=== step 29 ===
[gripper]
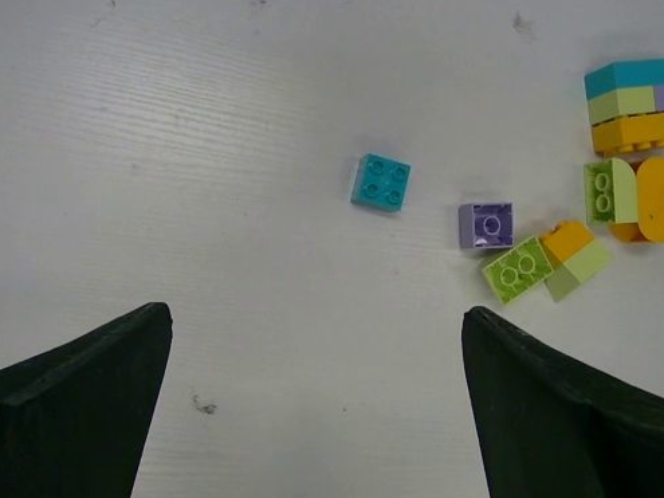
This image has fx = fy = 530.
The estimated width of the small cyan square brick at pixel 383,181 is 34 millimetres.
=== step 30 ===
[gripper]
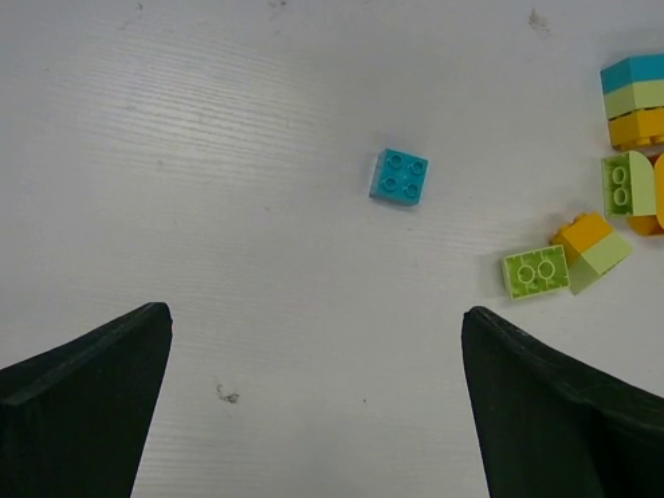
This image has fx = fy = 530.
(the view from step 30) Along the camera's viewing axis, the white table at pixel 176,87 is 347 millimetres out.
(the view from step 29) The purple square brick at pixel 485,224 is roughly 37 millimetres across.
